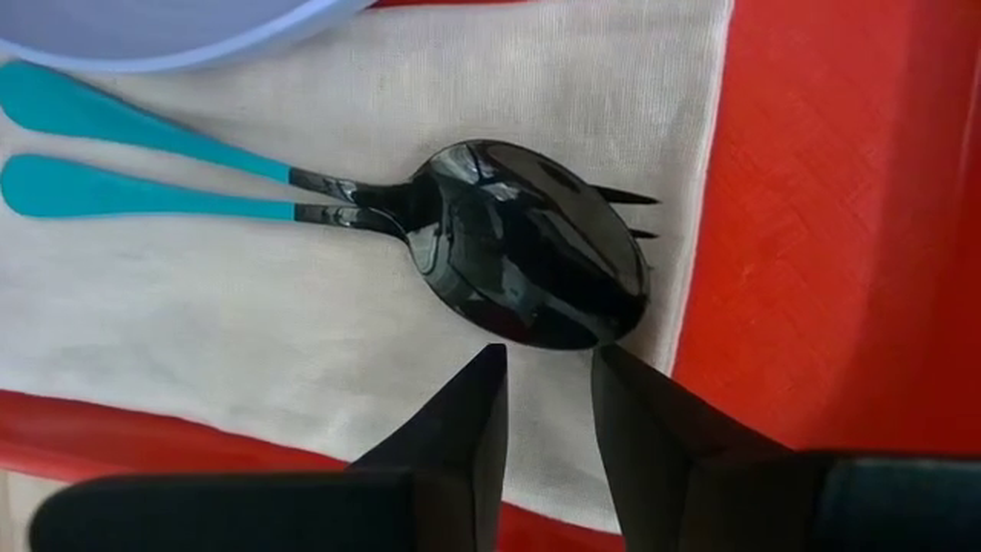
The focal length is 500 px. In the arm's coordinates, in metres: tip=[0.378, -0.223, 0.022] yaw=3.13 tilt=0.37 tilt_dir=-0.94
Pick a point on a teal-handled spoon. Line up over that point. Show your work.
Teal-handled spoon: pixel (529, 262)
Going straight down, the gripper lands at: (550, 355)
Gap right in the picture ≈ -0.004 m
Gap up in the picture ≈ 0.022 m
Picture right, in the arm's axes = (cos(yaw), sin(yaw)) = (cos(3.13), sin(3.13)) = (-1.000, 0.012)
Picture up, in the arm's axes = (-sin(yaw), cos(yaw)) = (-0.012, -1.000)
Move = gap right · picture right + gap up · picture up = -0.004 · (-1.000, 0.012) + 0.022 · (-0.012, -1.000) = (0.004, -0.022) m
Goal = tip + move = (0.378, -0.223) + (0.004, -0.022) = (0.382, -0.245) m
Distance to move = √(0.004² + (-0.022)²) = 0.022 m
Already lined up (within 0.02 m)? 0.022 ≥ 0.02, so no
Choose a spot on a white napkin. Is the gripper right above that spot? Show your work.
White napkin: pixel (232, 315)
Going straight down, the gripper lands at: (550, 355)
Gap right in the picture ≈ -0.092 m
Gap up in the picture ≈ 0.005 m
Picture right, in the arm's axes = (cos(yaw), sin(yaw)) = (cos(3.13), sin(3.13)) = (-1.000, 0.012)
Picture up, in the arm's axes = (-sin(yaw), cos(yaw)) = (-0.012, -1.000)
Move = gap right · picture right + gap up · picture up = -0.092 · (-1.000, 0.012) + 0.005 · (-0.012, -1.000) = (0.092, -0.006) m
Goal = tip + move = (0.378, -0.223) + (0.092, -0.006) = (0.470, -0.229) m
Distance to move = √(0.092² + (-0.006)²) = 0.092 m
Lined up (within 0.02 m)? 0.092 ≥ 0.02, so no
